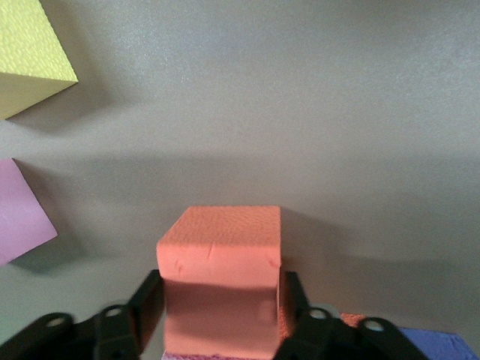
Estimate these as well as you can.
Query: Determine the axial distance between the fingertips and the pink block @ [25, 225].
Result: about 0.029 meters
Query: Which of the orange block @ [219, 254] and the yellow block @ [35, 67] sits nearer to my fingertips?
Result: the orange block
Query: To center the gripper on the pink block @ [25, 225], go left or right?
Result: left
